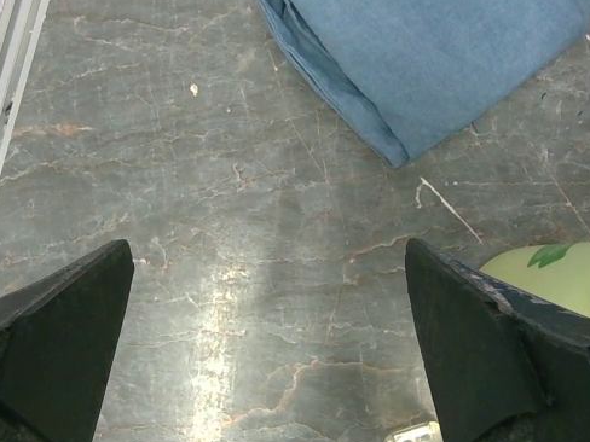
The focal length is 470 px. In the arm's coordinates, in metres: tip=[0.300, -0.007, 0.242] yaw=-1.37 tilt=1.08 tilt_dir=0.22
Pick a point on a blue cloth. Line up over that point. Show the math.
Blue cloth: pixel (415, 9)
Going straight down, the gripper lands at: (283, 267)
Offset right in the picture ≈ 0.108 m
Offset up in the picture ≈ 0.199 m
Picture right, in the arm's axes = (cos(yaw), sin(yaw)) = (cos(-1.37), sin(-1.37)) = (0.199, -0.980)
Picture up, in the arm's axes = (-sin(yaw), cos(yaw)) = (0.980, 0.199)
Move = offset right × picture right + offset up × picture up = 0.108 × (0.199, -0.980) + 0.199 × (0.980, 0.199) = (0.217, -0.066) m
Target = tip + move = (0.300, -0.007) + (0.217, -0.066) = (0.517, -0.073) m
Length of the move = √(0.217² + (-0.066)²) = 0.227 m
Already lined up (within 0.02 m)? 0.227 ≥ 0.02, so no
